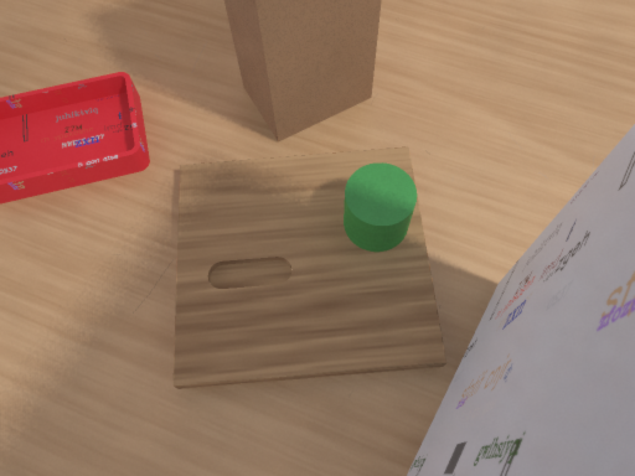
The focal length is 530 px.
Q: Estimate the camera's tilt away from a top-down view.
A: around 24°
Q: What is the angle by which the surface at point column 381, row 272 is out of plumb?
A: around 90°
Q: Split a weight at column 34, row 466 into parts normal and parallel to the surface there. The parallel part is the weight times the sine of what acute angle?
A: around 0°
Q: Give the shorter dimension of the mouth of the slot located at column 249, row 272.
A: around 14 mm
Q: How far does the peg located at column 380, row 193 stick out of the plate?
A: around 30 mm
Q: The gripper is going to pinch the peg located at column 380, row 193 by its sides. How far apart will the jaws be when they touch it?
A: around 33 mm
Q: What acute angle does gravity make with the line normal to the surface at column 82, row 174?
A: around 90°
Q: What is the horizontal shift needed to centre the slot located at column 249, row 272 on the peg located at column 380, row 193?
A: around 68 mm
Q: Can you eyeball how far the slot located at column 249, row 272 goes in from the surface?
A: around 5 mm
